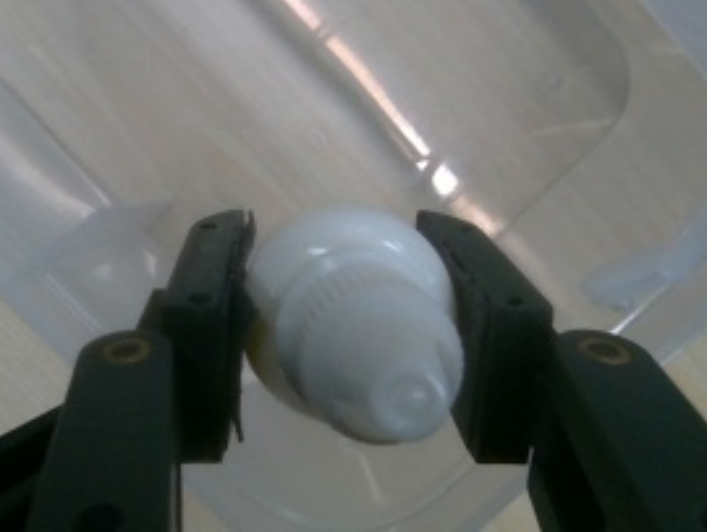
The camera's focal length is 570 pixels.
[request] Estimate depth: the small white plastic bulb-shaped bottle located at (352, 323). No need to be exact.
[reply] About 7 centimeters from the camera.
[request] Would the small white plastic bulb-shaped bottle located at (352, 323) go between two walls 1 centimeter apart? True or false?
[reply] False
